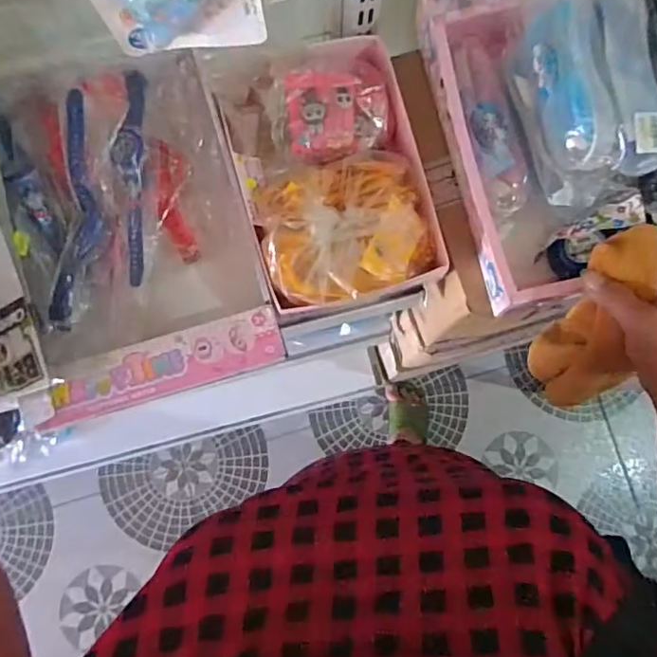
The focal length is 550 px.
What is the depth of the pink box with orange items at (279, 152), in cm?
51.1
